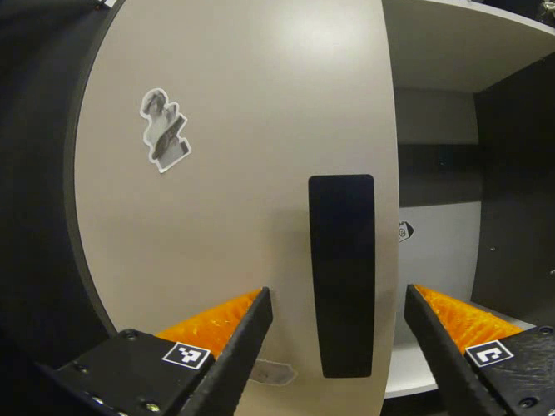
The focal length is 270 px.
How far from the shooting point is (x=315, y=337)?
171mm

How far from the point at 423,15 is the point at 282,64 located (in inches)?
6.30

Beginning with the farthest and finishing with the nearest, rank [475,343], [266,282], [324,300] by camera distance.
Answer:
1. [266,282]
2. [324,300]
3. [475,343]

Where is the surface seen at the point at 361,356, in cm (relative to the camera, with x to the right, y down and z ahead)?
(4.4, 10.8, 13.8)

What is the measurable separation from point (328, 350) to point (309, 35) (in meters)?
0.23

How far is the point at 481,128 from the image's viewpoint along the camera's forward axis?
0.34m

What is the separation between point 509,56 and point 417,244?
1.230 feet

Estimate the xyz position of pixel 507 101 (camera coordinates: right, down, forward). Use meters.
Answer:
(0.331, -0.173, 0.253)

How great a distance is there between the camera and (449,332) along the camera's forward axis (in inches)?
3.29

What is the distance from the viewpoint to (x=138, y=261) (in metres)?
0.18

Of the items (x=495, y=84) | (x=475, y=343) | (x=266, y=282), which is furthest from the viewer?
(x=495, y=84)

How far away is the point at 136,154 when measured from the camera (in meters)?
0.17

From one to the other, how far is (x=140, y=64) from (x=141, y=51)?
0.60 inches

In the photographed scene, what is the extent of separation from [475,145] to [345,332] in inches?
17.29

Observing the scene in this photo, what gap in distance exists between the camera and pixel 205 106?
159 millimetres

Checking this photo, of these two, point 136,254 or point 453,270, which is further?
point 453,270

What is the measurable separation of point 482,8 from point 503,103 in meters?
0.22

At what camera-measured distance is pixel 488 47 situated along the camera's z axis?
0.587ft

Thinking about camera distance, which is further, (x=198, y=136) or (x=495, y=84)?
(x=495, y=84)

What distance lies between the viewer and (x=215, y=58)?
0.15 metres

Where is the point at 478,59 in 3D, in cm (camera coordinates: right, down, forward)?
(24.7, -21.5, 21.7)

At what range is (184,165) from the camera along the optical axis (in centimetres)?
16.5

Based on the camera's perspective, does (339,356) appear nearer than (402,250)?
Yes
